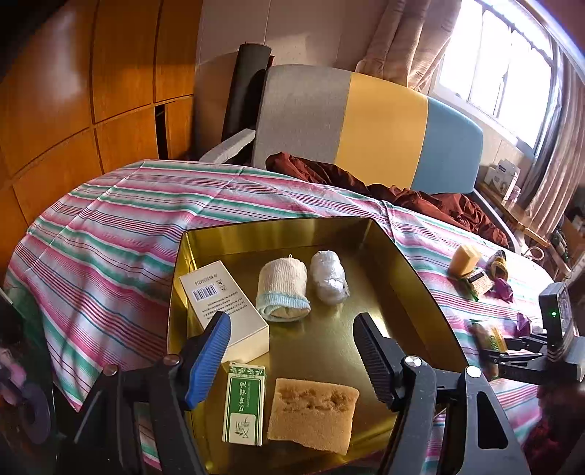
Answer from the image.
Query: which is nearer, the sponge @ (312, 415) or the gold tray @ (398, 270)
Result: The sponge is closer.
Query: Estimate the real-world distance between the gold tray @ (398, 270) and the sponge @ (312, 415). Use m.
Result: Somewhere around 0.215 metres.
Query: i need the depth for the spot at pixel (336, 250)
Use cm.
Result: Maybe 34.1 centimetres.
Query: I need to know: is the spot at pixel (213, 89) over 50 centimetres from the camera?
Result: Yes.
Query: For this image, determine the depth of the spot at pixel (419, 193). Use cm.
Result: The spot at pixel (419, 193) sits about 66.7 centimetres away.
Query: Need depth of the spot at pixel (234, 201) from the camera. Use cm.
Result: The camera is 41.5 centimetres from the spot at pixel (234, 201).
